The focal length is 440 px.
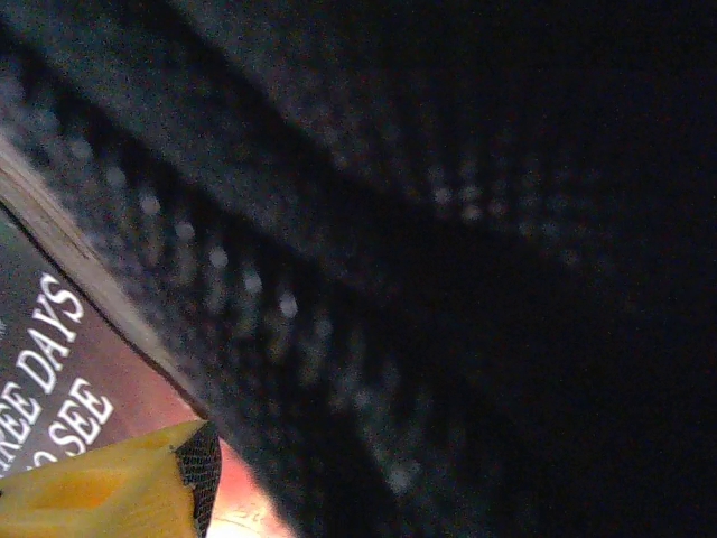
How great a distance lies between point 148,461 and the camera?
0.235 feet

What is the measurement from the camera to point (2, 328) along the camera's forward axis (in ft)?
0.47

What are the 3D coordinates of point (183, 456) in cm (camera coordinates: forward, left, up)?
(7.7, 3.1, -3.2)

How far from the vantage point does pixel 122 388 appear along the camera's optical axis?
138mm

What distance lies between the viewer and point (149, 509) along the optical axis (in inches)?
2.59

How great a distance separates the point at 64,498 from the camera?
6.8 cm

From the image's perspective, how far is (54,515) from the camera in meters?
0.06

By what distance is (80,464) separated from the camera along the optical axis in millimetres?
72

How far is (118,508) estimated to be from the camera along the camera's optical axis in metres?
0.06

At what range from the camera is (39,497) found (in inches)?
2.50
